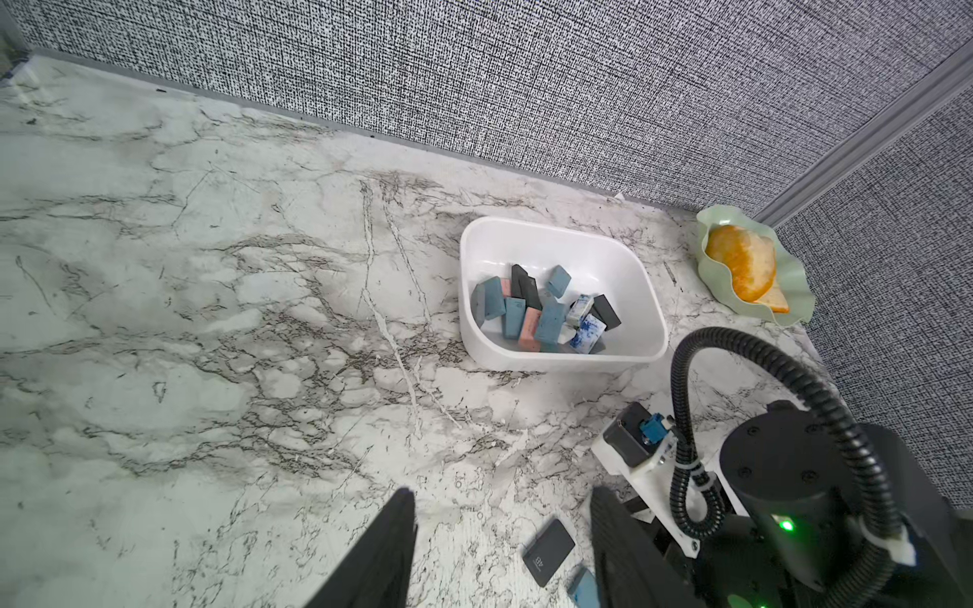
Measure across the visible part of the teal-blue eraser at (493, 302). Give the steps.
Physical size ~ 4.4 cm
Edges: (490, 278), (495, 317)
Apparent size = sqrt((495 - 490)**2 + (317 - 278)**2) = 39 px
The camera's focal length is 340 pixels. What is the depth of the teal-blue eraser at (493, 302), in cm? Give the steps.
Distance = focal length * physical size / apparent size = 340 * 4.4 / 39 = 38.4 cm
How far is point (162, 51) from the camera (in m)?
0.39
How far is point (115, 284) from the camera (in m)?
0.28
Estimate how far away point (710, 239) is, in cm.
55.9
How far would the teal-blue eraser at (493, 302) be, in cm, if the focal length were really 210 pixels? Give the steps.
Distance = focal length * physical size / apparent size = 210 * 4.4 / 39 = 23.7 cm
